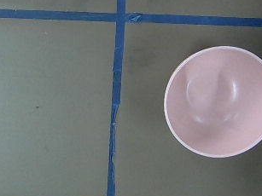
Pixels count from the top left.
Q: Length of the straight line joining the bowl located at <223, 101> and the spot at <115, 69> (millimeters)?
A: 132 millimetres
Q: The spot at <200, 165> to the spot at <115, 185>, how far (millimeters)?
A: 106 millimetres
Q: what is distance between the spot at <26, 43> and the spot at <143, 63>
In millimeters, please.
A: 136 millimetres
